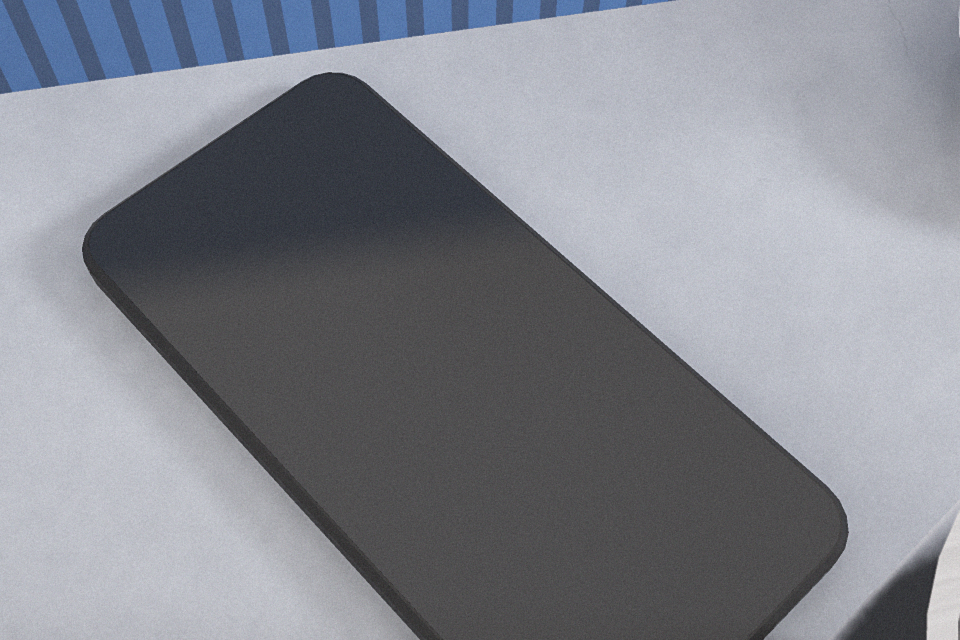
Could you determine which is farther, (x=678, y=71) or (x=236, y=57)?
(x=236, y=57)

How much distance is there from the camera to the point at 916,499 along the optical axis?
24.0cm

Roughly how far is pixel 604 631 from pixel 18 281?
0.144m

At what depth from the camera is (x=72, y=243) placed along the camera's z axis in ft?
0.880

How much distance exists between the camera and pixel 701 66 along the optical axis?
29.5 centimetres

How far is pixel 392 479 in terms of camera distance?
9.16 inches

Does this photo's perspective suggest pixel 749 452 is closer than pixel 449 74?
Yes

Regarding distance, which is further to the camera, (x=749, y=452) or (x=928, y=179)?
(x=928, y=179)

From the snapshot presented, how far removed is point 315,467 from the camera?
234 millimetres

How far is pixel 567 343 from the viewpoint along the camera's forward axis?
248 millimetres

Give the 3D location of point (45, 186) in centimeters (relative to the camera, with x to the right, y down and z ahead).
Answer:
(-9.8, -3.0, 27.6)

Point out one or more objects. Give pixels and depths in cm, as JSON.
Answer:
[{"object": "phone", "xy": [456, 389], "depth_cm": 24.2}]

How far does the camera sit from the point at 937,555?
0.127m

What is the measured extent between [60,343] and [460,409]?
0.283 ft

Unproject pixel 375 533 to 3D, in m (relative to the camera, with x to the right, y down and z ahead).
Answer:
(-0.019, 0.040, 0.227)

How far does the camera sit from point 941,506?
0.786ft

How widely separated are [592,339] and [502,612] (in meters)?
0.059
